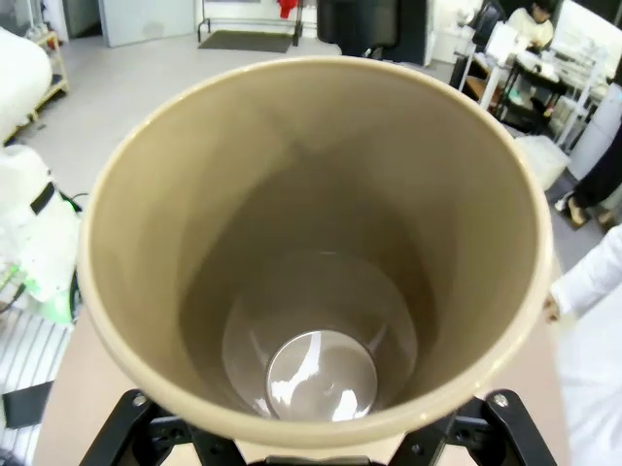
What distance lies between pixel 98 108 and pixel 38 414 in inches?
98.19

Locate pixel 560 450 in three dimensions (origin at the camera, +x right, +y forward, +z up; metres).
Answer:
(0.279, 0.279, -0.239)

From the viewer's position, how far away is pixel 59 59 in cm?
217.9

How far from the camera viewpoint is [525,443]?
2.76 inches

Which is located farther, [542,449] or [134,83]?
[134,83]

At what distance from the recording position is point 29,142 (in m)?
1.867

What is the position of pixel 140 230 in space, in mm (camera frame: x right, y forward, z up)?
(-49, 90, 3)

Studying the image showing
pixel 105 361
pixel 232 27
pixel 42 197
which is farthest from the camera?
pixel 232 27

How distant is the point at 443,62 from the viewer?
3393mm

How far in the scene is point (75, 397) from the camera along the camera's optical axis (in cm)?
28.4

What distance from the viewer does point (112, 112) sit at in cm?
211.7

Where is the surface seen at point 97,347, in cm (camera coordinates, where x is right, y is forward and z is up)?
(-24.0, 32.5, -11.7)

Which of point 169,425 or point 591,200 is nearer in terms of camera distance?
point 169,425

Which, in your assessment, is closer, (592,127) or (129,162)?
(129,162)

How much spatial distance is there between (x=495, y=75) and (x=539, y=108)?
40.2 centimetres

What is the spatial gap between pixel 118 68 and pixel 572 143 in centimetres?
399.4

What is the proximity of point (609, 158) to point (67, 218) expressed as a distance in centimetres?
242.3

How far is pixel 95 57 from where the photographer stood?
2.798 metres

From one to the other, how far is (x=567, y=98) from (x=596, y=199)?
876mm

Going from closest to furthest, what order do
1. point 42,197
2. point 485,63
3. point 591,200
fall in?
point 42,197, point 591,200, point 485,63

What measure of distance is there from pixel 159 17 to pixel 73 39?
1.603 metres

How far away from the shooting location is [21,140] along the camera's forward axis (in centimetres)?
188.0

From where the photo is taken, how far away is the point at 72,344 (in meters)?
0.322
